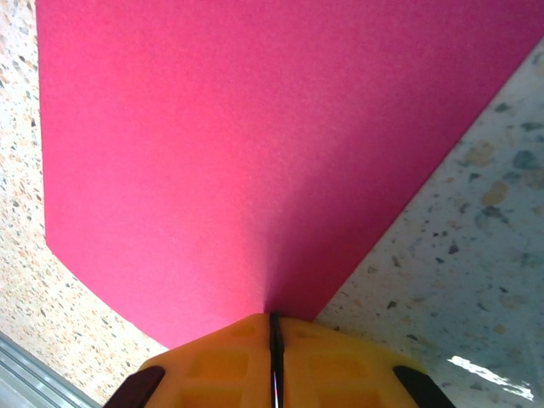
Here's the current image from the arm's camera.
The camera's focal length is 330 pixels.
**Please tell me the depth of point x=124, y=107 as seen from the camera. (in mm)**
I'd say 81 mm.

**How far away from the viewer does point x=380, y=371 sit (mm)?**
The depth is 60 mm.

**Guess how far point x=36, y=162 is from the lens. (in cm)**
The camera is 11.2 cm from point x=36, y=162.

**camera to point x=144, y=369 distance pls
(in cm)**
Maybe 6.3 cm.

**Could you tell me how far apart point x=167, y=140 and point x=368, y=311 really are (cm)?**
Around 6.1 cm, point to point.

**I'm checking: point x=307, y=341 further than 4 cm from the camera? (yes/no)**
Yes

